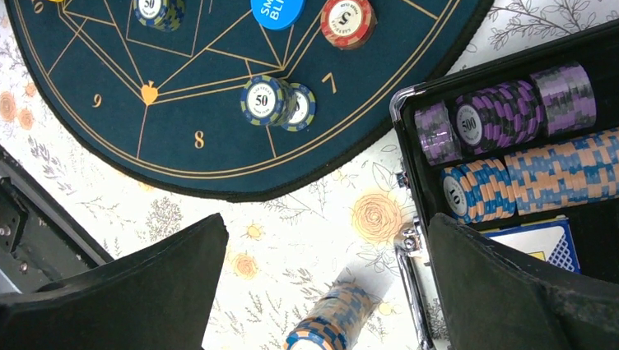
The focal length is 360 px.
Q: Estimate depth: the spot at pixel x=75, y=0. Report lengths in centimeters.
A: 40.3
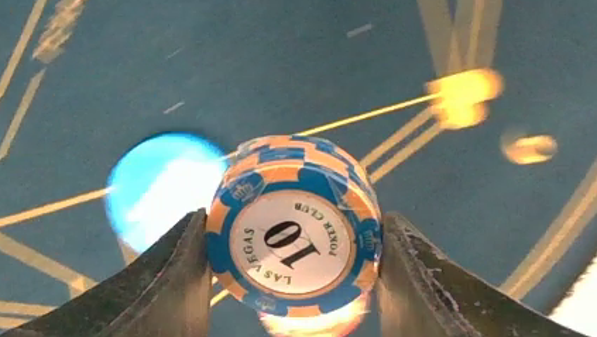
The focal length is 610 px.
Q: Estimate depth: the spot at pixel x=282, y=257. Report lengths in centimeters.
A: 12.7
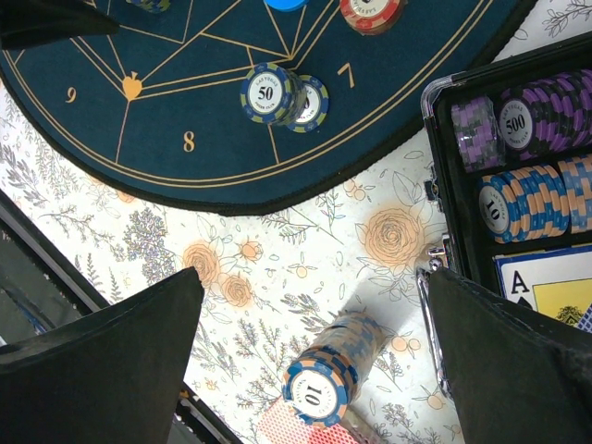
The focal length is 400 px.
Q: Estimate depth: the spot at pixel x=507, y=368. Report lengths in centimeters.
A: 8.5
